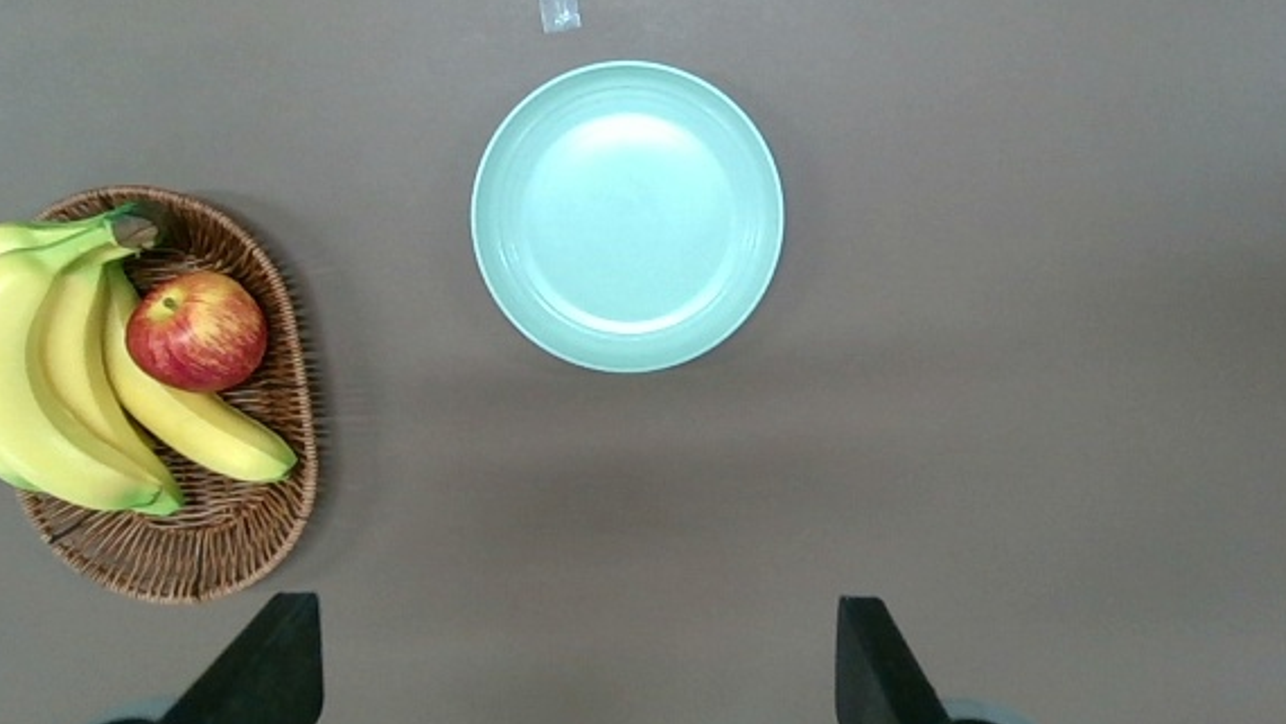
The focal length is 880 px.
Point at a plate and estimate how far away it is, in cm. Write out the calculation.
Location: (626, 217)
Endpoints: (472, 216), (781, 216)
Size in the image = 781 - 472 = 309 px
True size ≈ 19.6 cm
Distance from the camera = focal length * true size / size in the image = 880 * 19.6 / 309 = 55.8 cm
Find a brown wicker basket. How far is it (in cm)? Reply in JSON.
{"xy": [231, 533], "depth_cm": 59.7}
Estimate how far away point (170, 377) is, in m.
0.53
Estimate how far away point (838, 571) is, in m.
0.60
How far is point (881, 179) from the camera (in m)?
0.57
